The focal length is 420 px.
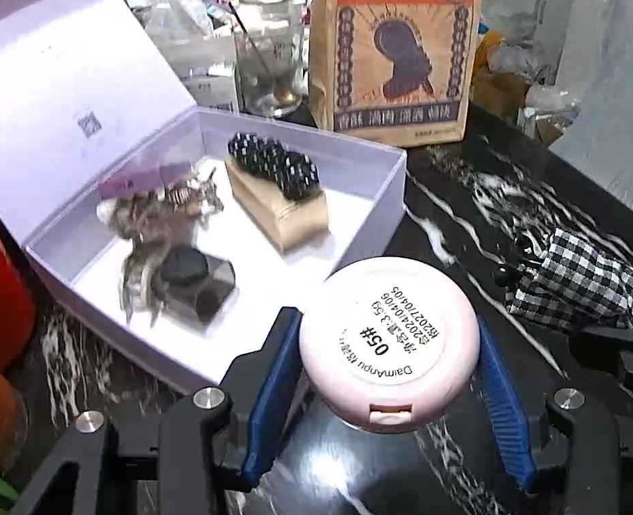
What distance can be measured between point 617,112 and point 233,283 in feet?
2.77

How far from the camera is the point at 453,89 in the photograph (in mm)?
380

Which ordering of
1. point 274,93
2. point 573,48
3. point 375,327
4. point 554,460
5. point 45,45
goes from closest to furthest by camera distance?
point 554,460 → point 375,327 → point 45,45 → point 274,93 → point 573,48

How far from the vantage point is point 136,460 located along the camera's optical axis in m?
0.07

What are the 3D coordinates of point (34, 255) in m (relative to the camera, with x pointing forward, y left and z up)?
(0.260, 0.212, -0.005)

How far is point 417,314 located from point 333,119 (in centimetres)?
30.8

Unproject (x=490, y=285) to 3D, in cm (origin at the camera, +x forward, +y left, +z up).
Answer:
(29.0, -12.8, -2.3)

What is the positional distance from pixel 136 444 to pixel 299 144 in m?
0.32

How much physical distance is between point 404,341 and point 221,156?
0.36 metres

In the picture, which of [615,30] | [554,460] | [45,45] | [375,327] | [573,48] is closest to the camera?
[554,460]

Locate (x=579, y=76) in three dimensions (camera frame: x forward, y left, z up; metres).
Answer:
(1.413, -1.121, 0.772)

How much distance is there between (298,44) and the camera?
47.8 centimetres

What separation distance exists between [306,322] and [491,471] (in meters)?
0.17

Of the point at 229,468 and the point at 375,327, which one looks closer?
the point at 229,468

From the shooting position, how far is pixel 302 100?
0.51m

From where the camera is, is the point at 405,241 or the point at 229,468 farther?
the point at 405,241

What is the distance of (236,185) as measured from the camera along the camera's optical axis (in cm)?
35.2

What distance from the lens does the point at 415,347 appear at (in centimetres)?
10.2

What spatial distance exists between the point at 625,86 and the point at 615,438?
2.996 ft

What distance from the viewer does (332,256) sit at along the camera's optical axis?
317 millimetres

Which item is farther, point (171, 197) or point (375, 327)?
point (171, 197)

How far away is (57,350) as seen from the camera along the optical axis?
0.890 ft

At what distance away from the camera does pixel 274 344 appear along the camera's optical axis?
0.341 feet
